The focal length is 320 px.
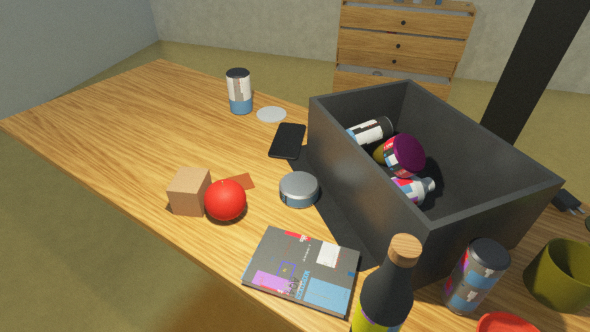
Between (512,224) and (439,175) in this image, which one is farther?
(439,175)

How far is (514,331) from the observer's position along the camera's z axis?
47.5 cm

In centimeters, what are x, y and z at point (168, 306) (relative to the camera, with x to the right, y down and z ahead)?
(-49.8, 55.5, 126.6)

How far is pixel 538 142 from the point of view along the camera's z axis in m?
2.17

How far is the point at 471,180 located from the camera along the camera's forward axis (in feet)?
2.11

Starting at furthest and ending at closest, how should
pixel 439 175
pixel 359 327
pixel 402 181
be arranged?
pixel 439 175 → pixel 402 181 → pixel 359 327

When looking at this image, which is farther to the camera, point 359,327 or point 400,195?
point 400,195

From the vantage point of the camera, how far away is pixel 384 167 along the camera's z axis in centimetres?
76.6

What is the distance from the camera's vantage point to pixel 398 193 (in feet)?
1.52

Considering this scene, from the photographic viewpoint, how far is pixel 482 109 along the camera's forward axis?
8.199ft

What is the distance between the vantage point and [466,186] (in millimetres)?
658

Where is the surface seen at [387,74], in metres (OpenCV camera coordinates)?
(0.708, -0.703, 2.457)

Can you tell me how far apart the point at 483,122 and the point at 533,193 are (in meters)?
1.77

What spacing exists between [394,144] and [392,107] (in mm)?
204

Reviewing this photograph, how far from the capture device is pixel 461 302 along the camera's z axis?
478 mm

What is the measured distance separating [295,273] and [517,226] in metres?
0.38

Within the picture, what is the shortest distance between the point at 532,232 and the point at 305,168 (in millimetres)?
477

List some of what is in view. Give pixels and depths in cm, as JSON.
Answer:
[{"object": "phone", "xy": [287, 141], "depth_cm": 83.2}, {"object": "mug", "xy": [557, 282], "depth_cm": 48.4}, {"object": "can", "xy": [239, 91], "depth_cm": 88.8}]
